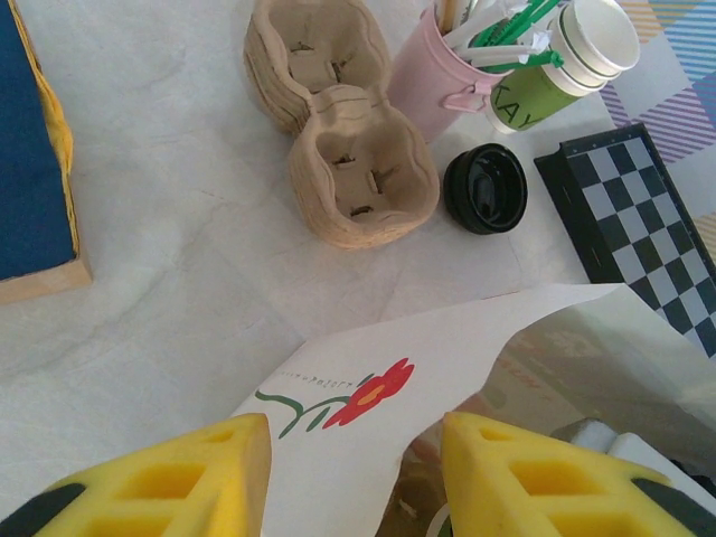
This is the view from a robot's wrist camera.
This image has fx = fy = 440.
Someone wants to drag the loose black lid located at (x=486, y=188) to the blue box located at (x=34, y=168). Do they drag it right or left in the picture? left
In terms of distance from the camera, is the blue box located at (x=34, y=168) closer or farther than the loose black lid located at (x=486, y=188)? closer
